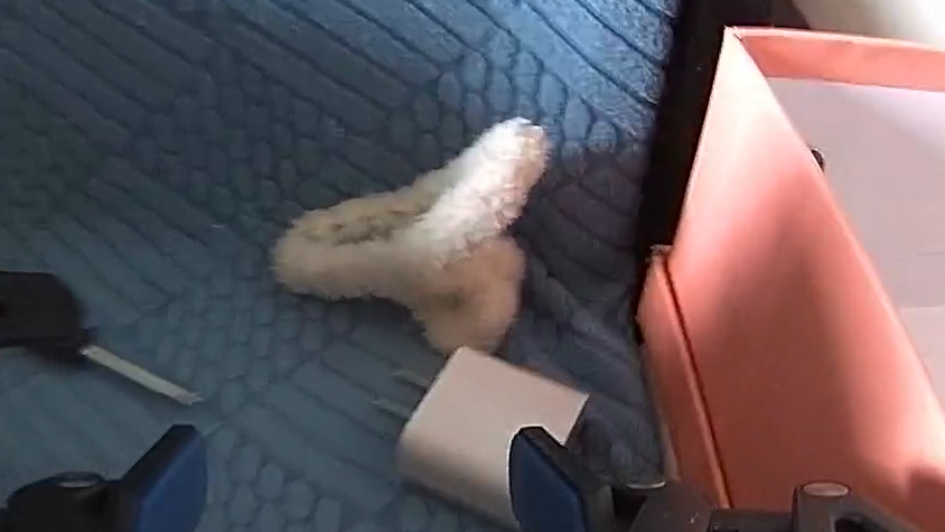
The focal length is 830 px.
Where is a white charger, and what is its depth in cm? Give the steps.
Location: (458, 435)
Endpoints: (456, 502), (517, 366)
Size in pixels = √((517 - 456)² + (502 - 366)²) = 149 px
Physical size ≈ 4.3 cm
Depth = focal length × physical size / size in pixels = 830 × 4.3 / 149 = 24.0 cm
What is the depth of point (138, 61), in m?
0.276
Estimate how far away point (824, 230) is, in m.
0.162
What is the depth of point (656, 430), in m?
0.246
